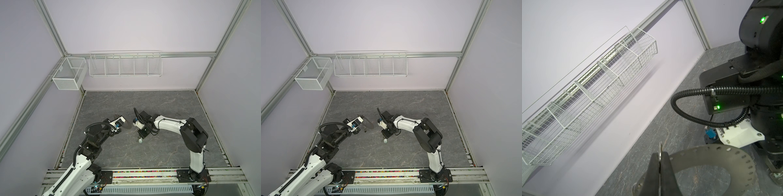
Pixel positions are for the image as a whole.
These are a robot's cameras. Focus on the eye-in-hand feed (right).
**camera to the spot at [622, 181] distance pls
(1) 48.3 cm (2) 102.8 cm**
(1) 48.3 cm

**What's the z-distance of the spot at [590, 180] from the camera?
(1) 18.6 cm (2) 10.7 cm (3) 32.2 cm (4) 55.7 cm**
(4) 55.7 cm

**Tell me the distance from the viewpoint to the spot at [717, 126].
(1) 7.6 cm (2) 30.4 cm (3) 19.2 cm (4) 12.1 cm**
(3) 19.2 cm

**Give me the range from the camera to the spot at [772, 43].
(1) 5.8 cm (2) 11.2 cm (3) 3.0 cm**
(2) 11.2 cm

